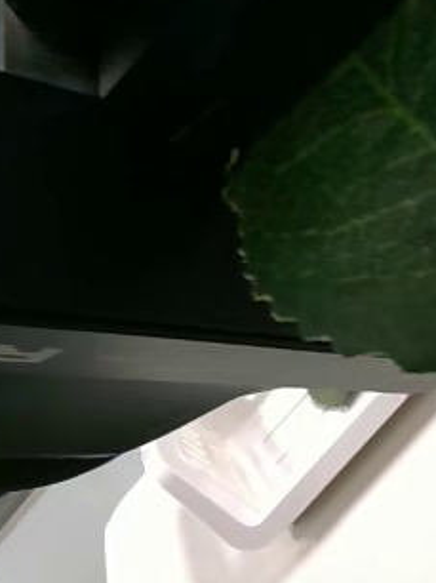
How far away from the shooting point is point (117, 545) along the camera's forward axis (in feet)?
2.80

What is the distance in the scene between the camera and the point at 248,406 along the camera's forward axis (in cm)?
78.2

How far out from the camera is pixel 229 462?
27.60 inches

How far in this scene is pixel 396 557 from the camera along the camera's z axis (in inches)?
17.21

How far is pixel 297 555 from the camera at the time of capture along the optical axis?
529 mm

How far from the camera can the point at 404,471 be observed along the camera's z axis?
50.0 cm

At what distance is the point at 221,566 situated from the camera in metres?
0.61

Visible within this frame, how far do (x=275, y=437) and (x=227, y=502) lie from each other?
147 millimetres

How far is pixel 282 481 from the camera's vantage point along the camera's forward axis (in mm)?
614

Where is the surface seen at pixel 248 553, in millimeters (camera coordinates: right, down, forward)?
(24, 213, 588)

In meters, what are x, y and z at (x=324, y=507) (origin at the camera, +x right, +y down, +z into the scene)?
(0.080, 0.164, 0.548)

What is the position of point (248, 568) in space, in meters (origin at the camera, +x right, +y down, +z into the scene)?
(0.023, 0.220, 0.572)

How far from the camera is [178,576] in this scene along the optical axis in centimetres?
66.2
